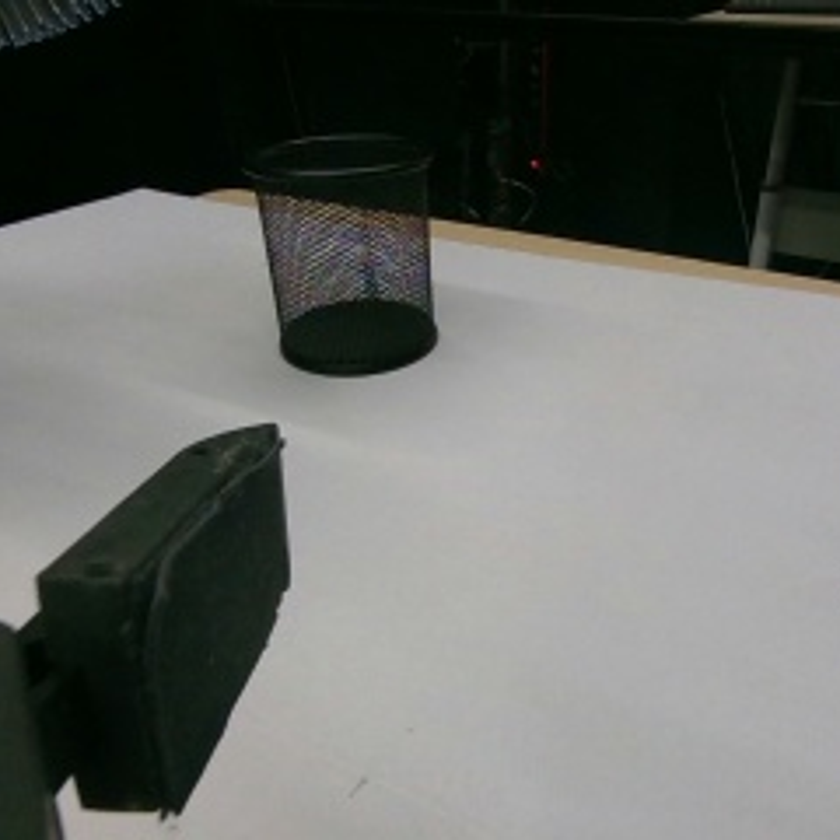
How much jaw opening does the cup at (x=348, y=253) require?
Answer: 76mm
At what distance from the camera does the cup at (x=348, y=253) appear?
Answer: 345mm
